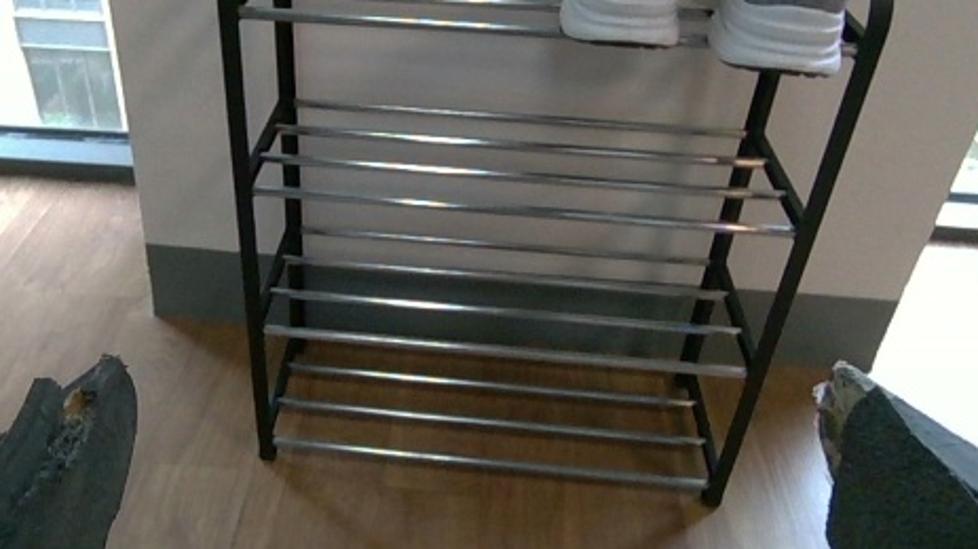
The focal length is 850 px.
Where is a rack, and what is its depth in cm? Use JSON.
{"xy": [434, 341], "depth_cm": 101.6}
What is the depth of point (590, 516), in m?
0.84
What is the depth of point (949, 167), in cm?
86.8
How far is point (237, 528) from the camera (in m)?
0.82
